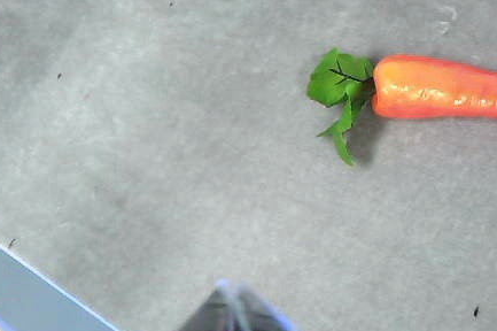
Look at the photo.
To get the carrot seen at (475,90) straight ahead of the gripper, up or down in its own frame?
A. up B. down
A

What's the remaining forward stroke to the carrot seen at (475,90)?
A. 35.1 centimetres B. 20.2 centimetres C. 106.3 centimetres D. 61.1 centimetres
B

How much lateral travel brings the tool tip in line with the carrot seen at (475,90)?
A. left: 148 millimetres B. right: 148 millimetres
B

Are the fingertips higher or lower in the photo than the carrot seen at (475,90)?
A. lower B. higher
A

